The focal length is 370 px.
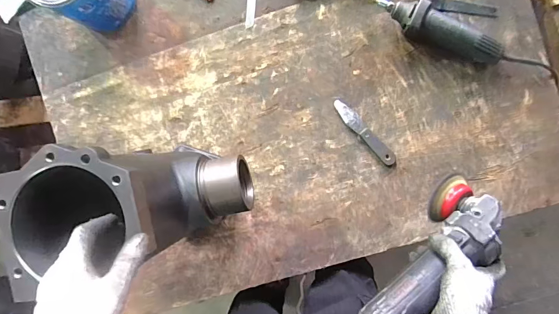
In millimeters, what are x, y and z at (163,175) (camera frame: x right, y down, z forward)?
(-167, 27, 539)

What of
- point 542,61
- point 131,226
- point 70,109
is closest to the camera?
point 131,226

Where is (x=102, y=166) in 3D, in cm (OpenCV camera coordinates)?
(-20.8, 1.2, 44.3)

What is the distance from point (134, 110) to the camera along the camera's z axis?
881 millimetres

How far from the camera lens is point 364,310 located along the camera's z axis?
460 millimetres

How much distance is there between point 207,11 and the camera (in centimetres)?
84.9

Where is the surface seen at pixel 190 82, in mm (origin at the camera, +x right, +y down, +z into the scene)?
(-203, -170, 855)

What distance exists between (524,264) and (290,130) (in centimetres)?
113.5

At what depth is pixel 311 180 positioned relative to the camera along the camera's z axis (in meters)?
0.829

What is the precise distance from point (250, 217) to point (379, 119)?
0.369 m

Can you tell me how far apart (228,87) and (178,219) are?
0.377 meters

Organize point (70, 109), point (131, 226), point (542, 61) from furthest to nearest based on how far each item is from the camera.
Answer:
point (70, 109) > point (542, 61) > point (131, 226)

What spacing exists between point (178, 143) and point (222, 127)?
0.112 metres

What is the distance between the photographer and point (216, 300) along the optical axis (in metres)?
1.434

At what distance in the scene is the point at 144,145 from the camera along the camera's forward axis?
2.879ft

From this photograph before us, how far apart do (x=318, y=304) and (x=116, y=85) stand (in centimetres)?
68.4

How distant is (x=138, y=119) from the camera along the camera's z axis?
0.880 metres

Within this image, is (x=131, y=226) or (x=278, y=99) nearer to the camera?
(x=131, y=226)

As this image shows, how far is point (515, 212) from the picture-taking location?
0.780 metres

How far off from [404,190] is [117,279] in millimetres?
614

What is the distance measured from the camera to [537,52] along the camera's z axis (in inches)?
31.41
